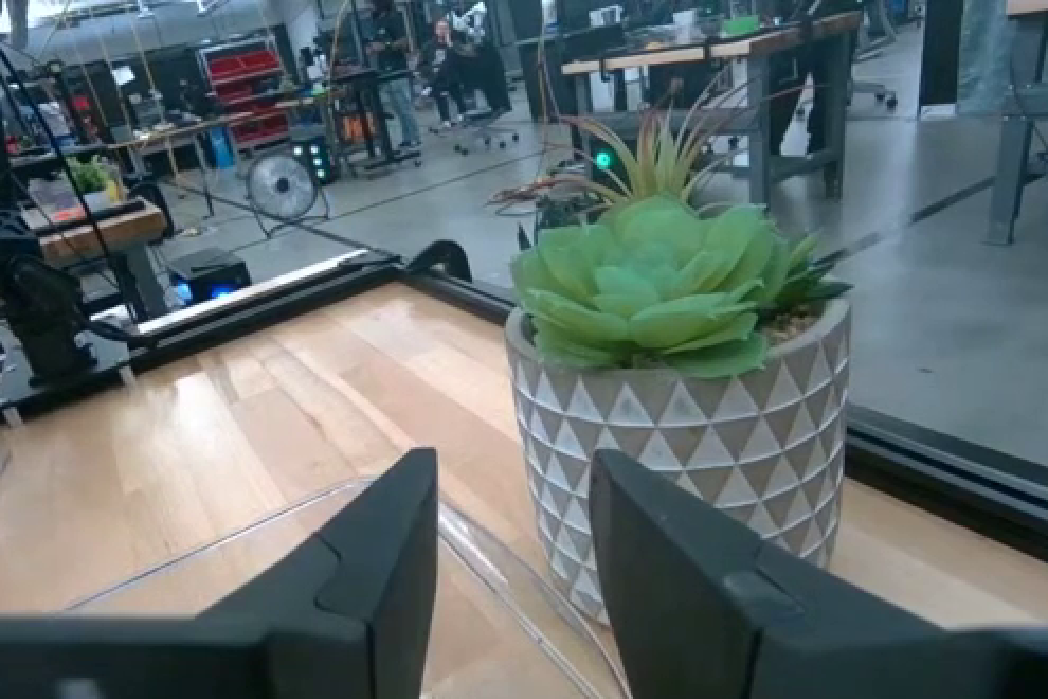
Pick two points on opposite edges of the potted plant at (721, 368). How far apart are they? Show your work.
Real span ≈ 11.5 cm
Endpoints: (511, 368), (847, 368)
Span in the image = 847 − 511 = 336 px
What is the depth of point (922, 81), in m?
3.798
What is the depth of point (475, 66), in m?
4.361
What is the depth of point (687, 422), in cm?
22.7
